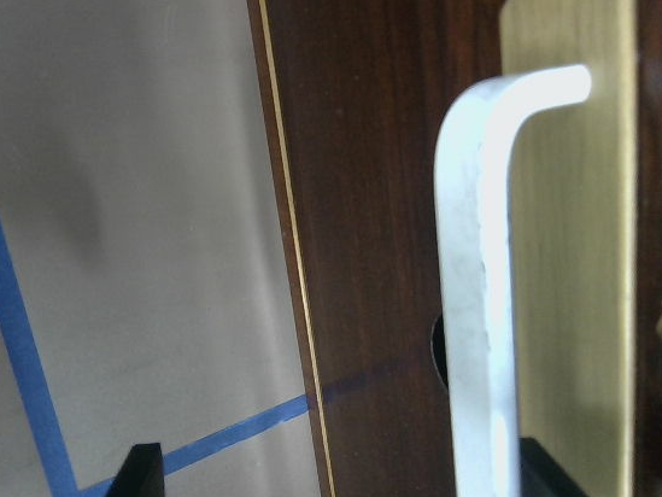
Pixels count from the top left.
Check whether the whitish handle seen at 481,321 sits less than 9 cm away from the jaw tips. Yes
